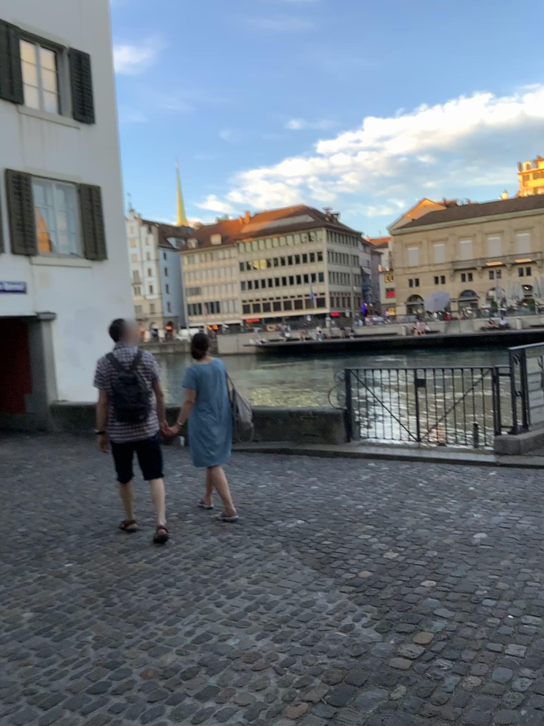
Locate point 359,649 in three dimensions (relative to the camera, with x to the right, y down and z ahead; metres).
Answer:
(0.41, 1.34, 2.77)

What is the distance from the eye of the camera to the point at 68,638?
3.05 meters

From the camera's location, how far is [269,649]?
9.22 feet

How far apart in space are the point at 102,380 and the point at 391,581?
249cm

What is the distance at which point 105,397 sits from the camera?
181 inches

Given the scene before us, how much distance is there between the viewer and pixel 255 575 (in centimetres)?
374

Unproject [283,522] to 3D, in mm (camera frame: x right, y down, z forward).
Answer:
(102, 1344, 4902)

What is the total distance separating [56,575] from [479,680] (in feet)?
8.74

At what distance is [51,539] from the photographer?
4742 mm

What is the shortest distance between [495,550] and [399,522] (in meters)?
0.90

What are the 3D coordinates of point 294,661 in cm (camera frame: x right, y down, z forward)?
(11, 136, 270)

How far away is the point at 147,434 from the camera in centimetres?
462

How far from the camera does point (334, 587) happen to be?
3.50 metres

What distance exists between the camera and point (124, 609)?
3340 millimetres

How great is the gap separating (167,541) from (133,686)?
195 cm

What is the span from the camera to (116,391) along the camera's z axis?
457 centimetres
